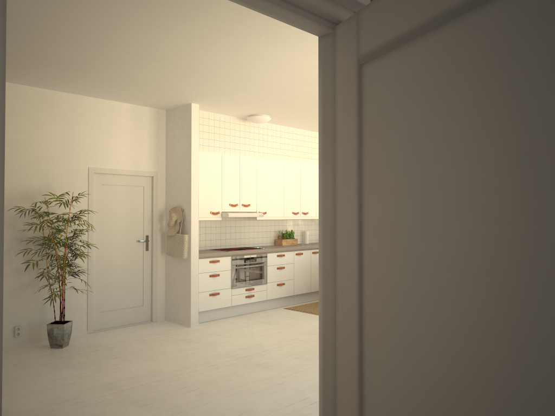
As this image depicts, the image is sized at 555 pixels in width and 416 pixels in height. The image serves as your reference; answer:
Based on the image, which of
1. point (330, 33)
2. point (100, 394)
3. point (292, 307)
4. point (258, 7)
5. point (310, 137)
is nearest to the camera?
point (258, 7)

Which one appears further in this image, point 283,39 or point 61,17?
point 283,39

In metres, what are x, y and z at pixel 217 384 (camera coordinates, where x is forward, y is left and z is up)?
(4.10, 0.52, -1.54)

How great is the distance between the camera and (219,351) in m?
5.11

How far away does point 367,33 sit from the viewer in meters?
1.17

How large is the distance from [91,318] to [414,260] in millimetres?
5636

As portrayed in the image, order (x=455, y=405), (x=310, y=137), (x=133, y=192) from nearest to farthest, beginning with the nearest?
1. (x=455, y=405)
2. (x=133, y=192)
3. (x=310, y=137)

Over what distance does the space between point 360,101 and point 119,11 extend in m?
2.81

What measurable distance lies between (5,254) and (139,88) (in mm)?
2339

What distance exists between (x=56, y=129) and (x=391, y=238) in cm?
543

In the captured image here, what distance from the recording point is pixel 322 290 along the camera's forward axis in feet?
4.45

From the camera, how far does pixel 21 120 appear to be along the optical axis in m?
5.35

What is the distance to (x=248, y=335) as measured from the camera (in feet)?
18.9

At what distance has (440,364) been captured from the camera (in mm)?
941

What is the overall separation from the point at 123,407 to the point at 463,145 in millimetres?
3532

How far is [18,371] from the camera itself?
444 centimetres

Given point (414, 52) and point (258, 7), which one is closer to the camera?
point (414, 52)

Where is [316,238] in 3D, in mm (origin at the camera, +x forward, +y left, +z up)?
(8894, -717, -622)

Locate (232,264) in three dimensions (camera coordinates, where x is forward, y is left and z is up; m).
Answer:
(6.72, 0.63, -0.83)

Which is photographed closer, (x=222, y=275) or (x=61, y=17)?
(x=61, y=17)

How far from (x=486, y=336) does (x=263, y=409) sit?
10.1 ft

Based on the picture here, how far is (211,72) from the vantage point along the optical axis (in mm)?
4880

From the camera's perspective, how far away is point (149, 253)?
255 inches
